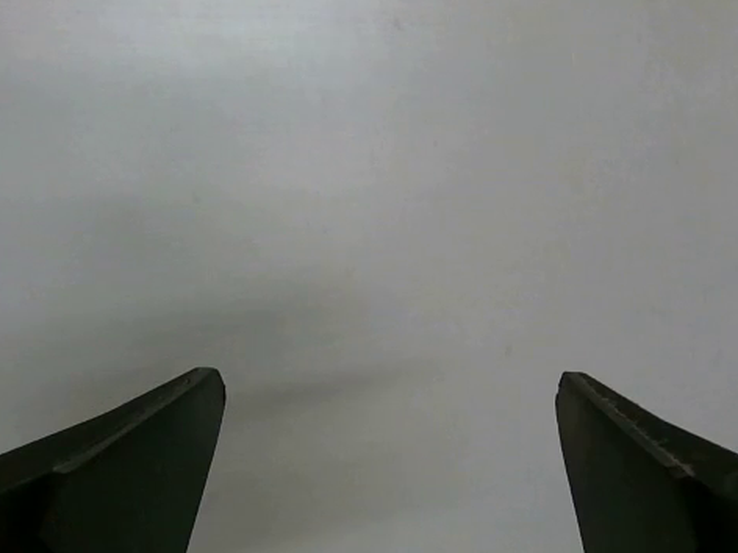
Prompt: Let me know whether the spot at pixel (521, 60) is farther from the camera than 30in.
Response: No

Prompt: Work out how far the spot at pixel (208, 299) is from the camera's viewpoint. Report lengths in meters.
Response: 0.270m

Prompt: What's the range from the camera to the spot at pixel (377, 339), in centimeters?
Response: 29.5cm

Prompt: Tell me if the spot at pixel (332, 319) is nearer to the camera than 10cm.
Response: No

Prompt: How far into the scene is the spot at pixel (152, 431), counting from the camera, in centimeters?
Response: 11.3cm

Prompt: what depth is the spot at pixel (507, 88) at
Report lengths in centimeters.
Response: 28.9cm

